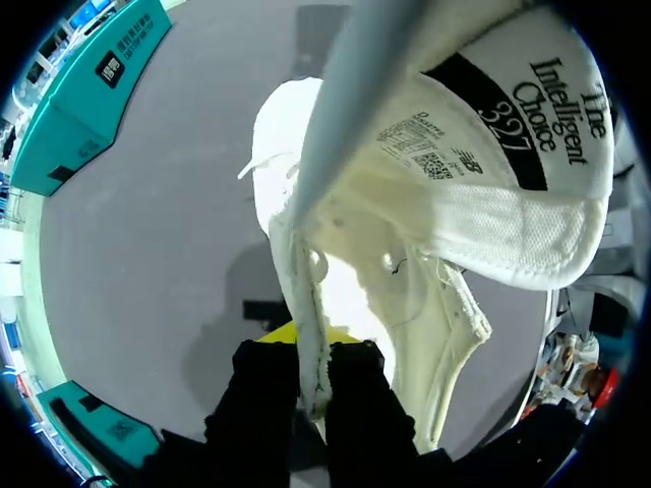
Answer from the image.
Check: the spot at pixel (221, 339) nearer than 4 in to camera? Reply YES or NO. NO.
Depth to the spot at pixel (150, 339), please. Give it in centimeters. Around 15.9 cm.
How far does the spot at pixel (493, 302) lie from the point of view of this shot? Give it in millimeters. Around 174 mm.
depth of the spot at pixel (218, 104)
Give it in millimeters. Around 180 mm.
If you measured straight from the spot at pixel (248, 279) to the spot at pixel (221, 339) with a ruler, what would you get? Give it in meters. Around 0.063 m.
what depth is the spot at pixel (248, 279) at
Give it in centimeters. Around 16.8 cm.
